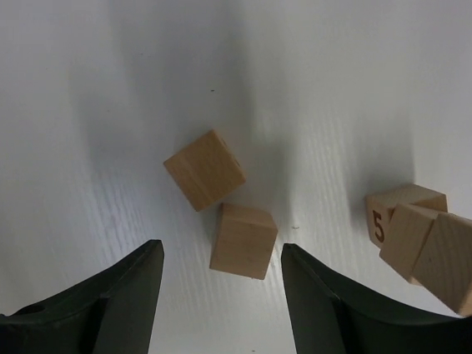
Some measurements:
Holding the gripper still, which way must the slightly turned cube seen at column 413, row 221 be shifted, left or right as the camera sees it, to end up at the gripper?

left

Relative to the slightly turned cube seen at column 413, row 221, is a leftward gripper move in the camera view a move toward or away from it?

away from

